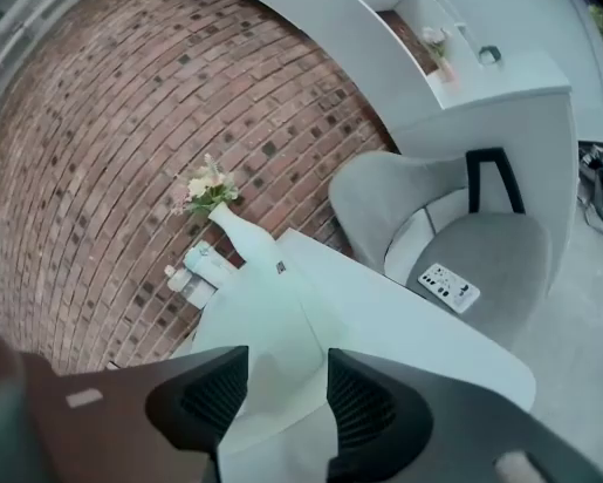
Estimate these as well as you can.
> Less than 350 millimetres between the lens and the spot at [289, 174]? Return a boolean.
False
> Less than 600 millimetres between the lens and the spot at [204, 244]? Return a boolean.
True
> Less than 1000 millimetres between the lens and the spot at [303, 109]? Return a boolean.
True
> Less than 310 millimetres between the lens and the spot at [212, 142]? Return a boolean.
False
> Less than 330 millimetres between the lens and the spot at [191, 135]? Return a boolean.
False
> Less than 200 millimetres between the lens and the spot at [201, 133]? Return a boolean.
False
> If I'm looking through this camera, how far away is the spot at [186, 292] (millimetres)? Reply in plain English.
Roughly 441 millimetres.
